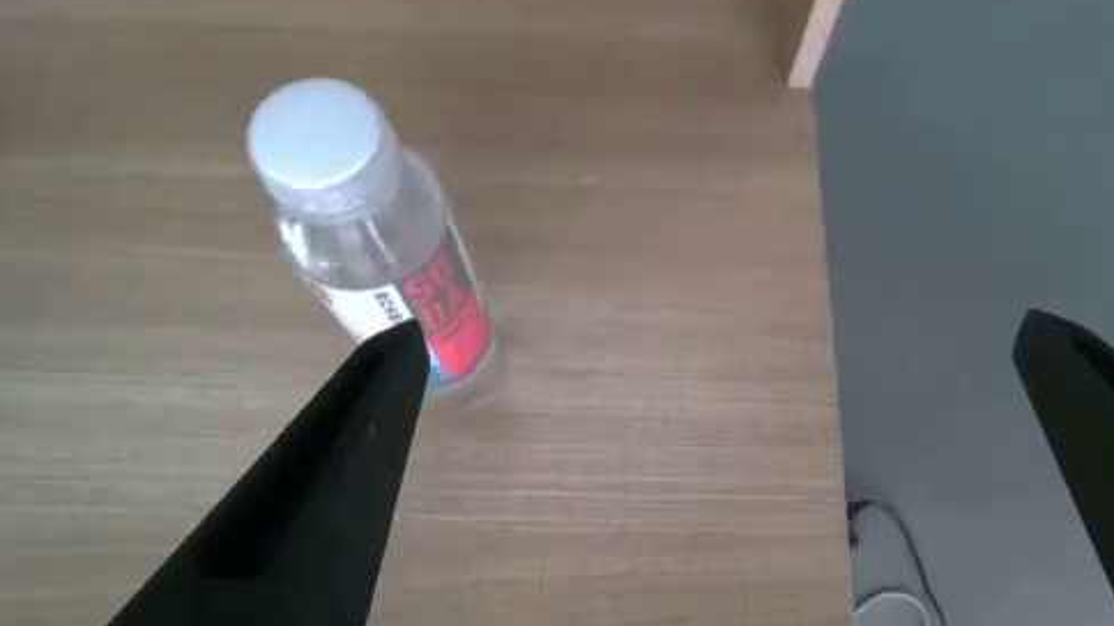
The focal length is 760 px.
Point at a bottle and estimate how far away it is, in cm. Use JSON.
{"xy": [369, 240], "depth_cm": 23.7}
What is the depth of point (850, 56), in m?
1.429
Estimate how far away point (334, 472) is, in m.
0.087
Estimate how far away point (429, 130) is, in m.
0.447
